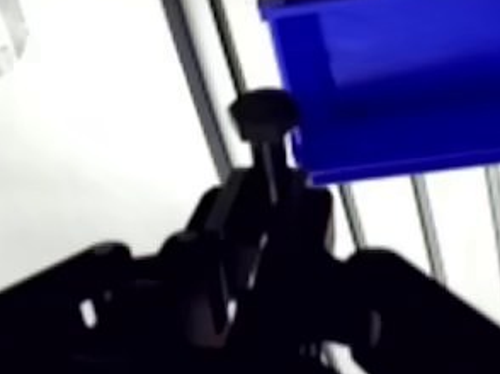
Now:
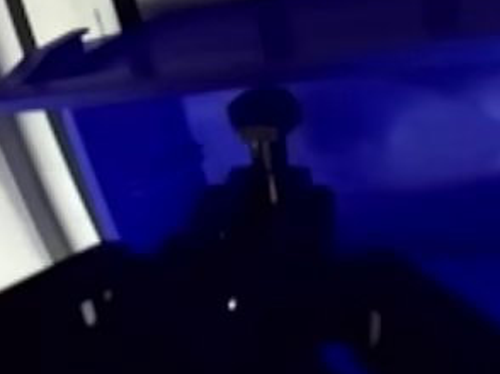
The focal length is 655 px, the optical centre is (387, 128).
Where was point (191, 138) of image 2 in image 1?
[322, 49]
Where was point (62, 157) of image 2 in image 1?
[226, 71]
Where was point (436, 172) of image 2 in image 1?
[453, 57]
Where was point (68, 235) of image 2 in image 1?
[220, 125]
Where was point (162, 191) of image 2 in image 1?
[311, 75]
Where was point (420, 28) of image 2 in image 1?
out of view
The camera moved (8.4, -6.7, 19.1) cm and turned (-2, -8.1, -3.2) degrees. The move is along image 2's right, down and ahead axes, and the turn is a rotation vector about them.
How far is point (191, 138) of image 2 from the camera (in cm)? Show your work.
In image 1: (322, 49)
Lens distortion: too large to triangulate
Estimated depth ≈ 20.7 cm
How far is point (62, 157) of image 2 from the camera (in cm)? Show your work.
In image 1: (226, 71)
Lens distortion: too large to triangulate
Estimated depth ≈ 23.0 cm
